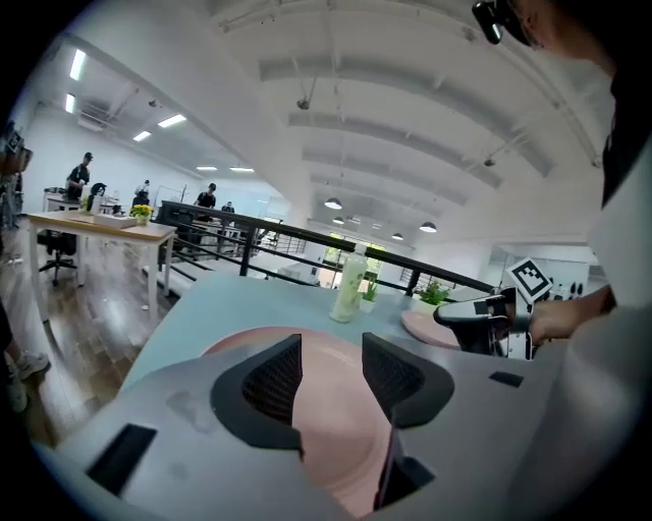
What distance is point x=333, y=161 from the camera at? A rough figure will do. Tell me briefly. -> That's 4.3 metres.
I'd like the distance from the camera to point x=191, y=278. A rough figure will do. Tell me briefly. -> Roughly 1.3 metres.
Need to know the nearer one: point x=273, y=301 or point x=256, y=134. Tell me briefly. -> The nearer one is point x=273, y=301.
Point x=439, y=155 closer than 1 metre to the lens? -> no
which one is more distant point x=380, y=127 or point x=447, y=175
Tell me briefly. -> I think point x=447, y=175.
